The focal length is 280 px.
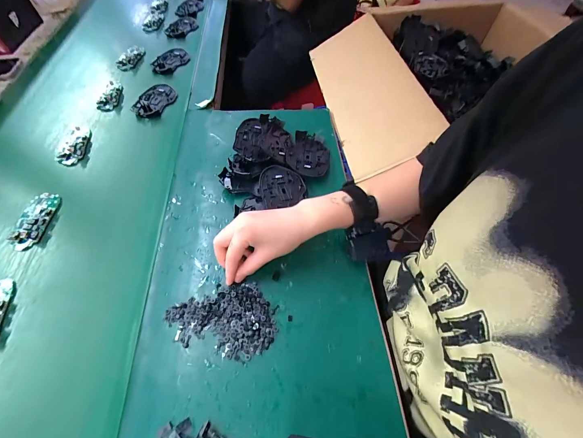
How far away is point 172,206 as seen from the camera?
441 mm

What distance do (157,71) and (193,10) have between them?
0.314 meters

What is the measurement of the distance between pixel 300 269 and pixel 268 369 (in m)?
0.131

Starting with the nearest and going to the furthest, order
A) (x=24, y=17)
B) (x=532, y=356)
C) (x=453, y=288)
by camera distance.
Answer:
(x=532, y=356)
(x=453, y=288)
(x=24, y=17)

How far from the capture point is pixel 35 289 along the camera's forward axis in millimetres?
377

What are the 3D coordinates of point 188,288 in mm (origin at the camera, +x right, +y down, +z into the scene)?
(-138, 92, 371)

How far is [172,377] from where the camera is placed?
0.315 metres

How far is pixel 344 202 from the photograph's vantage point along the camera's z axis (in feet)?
1.192

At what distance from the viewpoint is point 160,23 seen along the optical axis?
0.798 meters

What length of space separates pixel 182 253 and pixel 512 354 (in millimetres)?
372

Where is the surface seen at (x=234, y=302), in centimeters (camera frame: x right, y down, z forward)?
(-7.3, 10.7, 35.7)

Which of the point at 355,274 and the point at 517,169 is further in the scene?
the point at 355,274

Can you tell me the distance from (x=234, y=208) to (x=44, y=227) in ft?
0.933

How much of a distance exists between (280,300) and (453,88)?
2.019ft

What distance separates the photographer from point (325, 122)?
568 millimetres

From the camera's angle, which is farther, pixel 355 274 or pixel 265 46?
pixel 265 46

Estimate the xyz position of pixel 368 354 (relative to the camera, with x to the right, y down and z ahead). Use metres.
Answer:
(0.091, 0.162, 0.333)

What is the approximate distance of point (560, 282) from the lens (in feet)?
0.551

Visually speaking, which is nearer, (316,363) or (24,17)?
(316,363)

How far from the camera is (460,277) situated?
0.764ft

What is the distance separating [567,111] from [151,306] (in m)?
0.444

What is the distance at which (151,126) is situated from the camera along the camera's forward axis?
0.563 m

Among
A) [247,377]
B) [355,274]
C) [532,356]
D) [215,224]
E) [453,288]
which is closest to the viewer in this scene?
[532,356]
